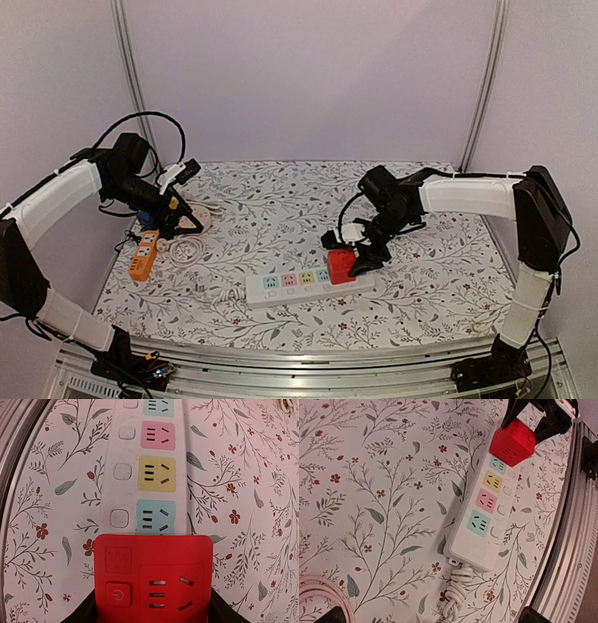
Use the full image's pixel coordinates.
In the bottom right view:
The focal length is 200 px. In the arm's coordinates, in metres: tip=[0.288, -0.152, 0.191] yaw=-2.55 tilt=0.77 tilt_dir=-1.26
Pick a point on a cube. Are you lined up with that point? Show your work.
Cube: at (512, 442)
Where the gripper would land if lowered vertically: (397, 593)
Gap right in the picture ≈ 0.166 m
Gap up in the picture ≈ 0.232 m
Picture right, in the arm's axes = (cos(yaw), sin(yaw)) = (cos(-2.55), sin(-2.55)) = (-0.830, -0.558)
Picture up, in the arm's axes = (-sin(yaw), cos(yaw)) = (0.558, -0.830)
Move = gap right × picture right + gap up × picture up = 0.166 × (-0.830, -0.558) + 0.232 × (0.558, -0.830) = (-0.008, -0.285) m
New position = tip + move = (0.288, -0.152) + (-0.008, -0.285) = (0.280, -0.437) m
Length of the move = √((-0.008)² + (-0.285)²) = 0.285 m
Lined up (within 0.02 m)? 0.285 ≥ 0.02, so no
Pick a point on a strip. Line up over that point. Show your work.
Strip: at (499, 533)
Where the gripper would land if lowered vertically: (397, 593)
Gap right in the picture ≈ 0.150 m
Gap up in the picture ≈ 0.089 m
Picture right, in the arm's axes = (cos(yaw), sin(yaw)) = (cos(-2.55), sin(-2.55)) = (-0.830, -0.558)
Picture up, in the arm's axes = (-sin(yaw), cos(yaw)) = (0.558, -0.830)
Move = gap right × picture right + gap up × picture up = 0.150 × (-0.830, -0.558) + 0.089 × (0.558, -0.830) = (-0.075, -0.158) m
New position = tip + move = (0.288, -0.152) + (-0.075, -0.158) = (0.213, -0.310) m
Length of the move = √((-0.075)² + (-0.158)²) = 0.175 m
Already lined up (within 0.02 m)? 0.175 ≥ 0.02, so no
